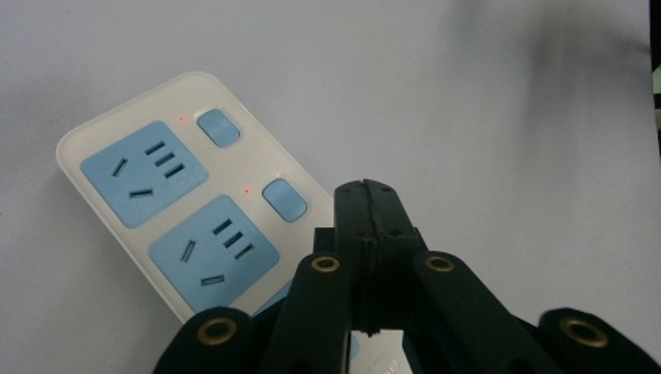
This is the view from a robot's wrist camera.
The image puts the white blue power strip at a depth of 0.130 m.
